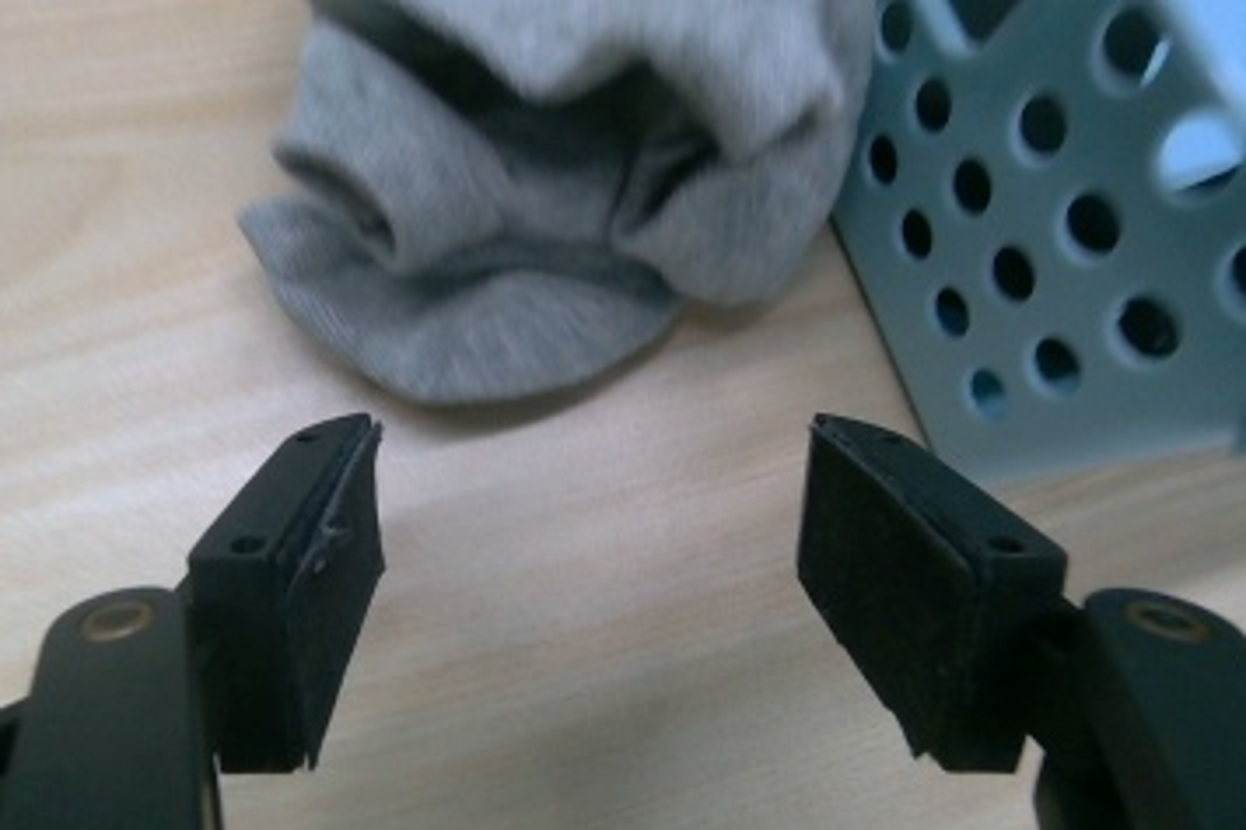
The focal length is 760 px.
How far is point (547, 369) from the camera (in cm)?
12.9
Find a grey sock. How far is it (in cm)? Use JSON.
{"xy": [565, 159], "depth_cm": 12.6}
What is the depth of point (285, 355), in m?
0.14
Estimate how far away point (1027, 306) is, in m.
0.11
